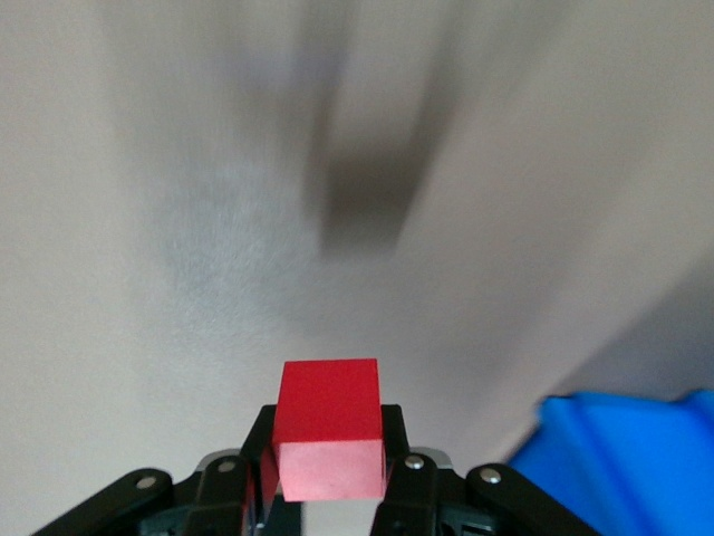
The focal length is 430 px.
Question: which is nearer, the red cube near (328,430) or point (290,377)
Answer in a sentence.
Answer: Between point (290,377) and the red cube near (328,430), the nearer to the camera turns out to be the red cube near (328,430).

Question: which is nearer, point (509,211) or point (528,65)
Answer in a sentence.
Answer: Between point (528,65) and point (509,211), the nearer to the camera turns out to be point (528,65).

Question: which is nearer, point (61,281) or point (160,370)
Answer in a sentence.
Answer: Between point (160,370) and point (61,281), the nearer to the camera turns out to be point (61,281).

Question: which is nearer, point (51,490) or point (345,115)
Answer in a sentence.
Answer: Between point (345,115) and point (51,490), the nearer to the camera turns out to be point (345,115).

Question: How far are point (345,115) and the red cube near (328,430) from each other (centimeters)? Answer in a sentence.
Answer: Measured in 3D, the distance from point (345,115) to the red cube near (328,430) is 11.8 centimetres.

